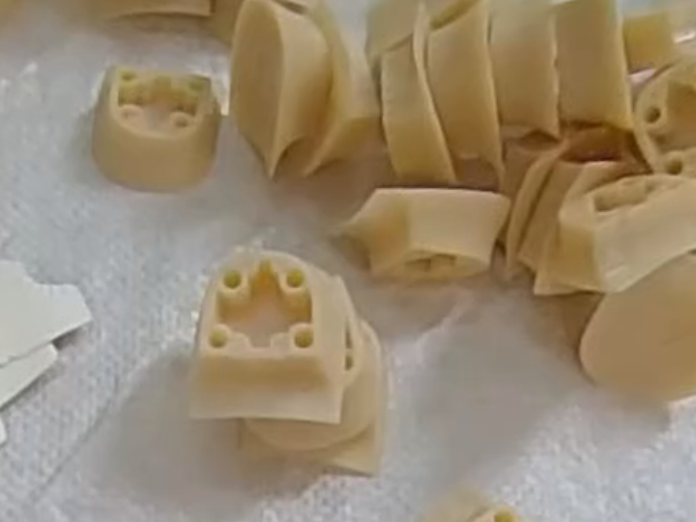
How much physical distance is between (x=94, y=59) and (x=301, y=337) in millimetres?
148

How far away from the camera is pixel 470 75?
0.323m

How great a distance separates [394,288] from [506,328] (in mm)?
35

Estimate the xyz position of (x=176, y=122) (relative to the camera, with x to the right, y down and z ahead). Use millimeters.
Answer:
(-52, -42, 342)

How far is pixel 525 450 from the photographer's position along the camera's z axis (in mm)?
324

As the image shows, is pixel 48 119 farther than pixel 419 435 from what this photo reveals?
Yes

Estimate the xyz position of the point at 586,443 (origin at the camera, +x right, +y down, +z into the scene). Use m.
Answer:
(0.066, 0.052, 0.329)

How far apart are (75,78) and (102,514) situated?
15.1 centimetres

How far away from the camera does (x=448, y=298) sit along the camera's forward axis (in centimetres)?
34.5

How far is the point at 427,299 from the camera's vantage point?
34.4 centimetres

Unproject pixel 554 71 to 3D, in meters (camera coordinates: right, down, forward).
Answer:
(0.054, -0.050, 0.323)

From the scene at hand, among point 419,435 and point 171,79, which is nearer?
point 419,435

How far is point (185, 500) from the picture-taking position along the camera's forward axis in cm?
29.5

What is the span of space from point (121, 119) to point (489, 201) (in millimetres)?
112

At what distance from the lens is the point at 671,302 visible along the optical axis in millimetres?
323

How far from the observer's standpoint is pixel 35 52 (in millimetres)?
370

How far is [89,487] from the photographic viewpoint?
29.1 cm

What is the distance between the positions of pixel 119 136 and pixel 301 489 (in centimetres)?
12.1

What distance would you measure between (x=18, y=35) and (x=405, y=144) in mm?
140

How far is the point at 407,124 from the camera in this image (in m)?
0.324
